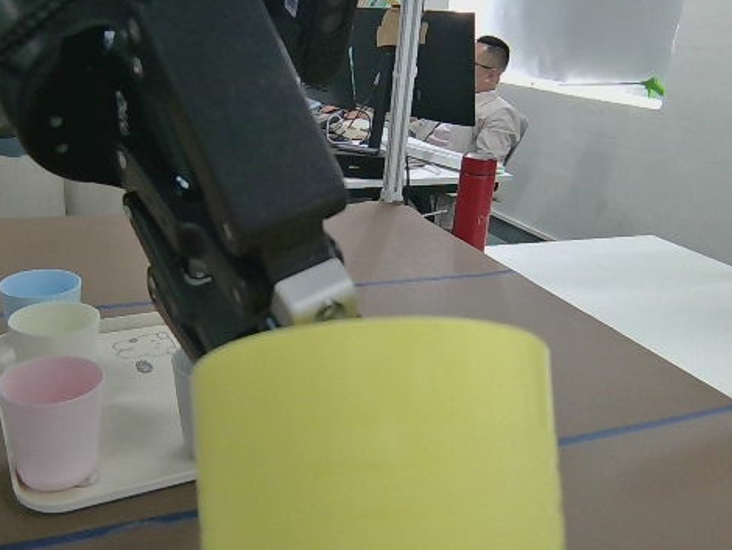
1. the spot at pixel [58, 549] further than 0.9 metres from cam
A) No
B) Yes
A
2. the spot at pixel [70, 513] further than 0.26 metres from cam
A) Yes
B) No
A
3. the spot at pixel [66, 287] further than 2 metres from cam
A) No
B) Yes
A
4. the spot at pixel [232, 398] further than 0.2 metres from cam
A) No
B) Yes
A
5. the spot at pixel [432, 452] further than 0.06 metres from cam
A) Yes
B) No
A
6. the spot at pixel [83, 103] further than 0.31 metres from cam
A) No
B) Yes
A
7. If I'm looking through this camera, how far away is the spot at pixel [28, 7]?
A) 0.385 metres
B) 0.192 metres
B
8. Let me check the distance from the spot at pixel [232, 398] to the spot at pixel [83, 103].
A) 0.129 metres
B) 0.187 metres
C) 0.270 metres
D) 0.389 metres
A
